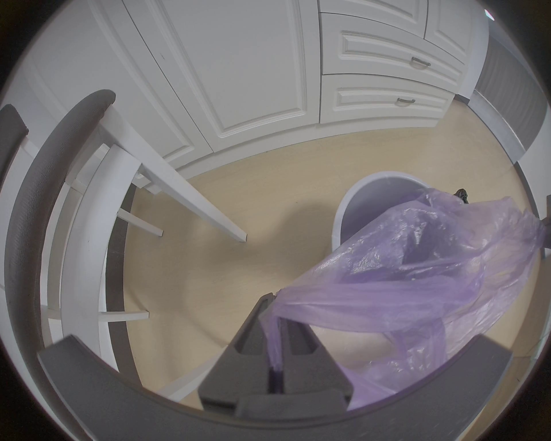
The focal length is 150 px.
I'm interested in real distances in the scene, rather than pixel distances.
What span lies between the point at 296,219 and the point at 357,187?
0.27 meters

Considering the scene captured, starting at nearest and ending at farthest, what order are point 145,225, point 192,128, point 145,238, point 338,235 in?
1. point 338,235
2. point 192,128
3. point 145,225
4. point 145,238

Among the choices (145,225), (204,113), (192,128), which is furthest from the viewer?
(145,225)

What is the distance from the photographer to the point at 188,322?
0.37 metres

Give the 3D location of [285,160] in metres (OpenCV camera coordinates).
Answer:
(0.038, -0.230, 0.538)

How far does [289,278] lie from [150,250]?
56.5 centimetres

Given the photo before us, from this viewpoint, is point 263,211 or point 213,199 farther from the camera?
point 213,199

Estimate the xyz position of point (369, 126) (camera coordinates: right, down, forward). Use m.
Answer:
(0.410, -0.411, 0.510)

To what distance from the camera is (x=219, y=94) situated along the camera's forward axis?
31.5 cm

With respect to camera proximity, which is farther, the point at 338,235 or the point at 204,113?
the point at 204,113

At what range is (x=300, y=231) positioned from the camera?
1.407ft

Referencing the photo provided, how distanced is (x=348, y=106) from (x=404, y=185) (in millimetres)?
417

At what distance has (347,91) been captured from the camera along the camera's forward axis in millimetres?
359

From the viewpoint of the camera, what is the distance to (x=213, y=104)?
0.34 m

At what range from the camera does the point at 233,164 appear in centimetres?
57.1

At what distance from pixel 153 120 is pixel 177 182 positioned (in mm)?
354

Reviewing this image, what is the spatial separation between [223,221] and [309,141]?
47.6 centimetres

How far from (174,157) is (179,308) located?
527 mm

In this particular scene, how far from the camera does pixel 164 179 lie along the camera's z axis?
15.9 centimetres

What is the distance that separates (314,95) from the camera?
1.213ft

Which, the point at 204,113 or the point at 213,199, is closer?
the point at 204,113

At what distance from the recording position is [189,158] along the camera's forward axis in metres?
0.48

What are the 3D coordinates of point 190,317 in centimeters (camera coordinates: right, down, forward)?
(-26.7, 30.4, 37.7)
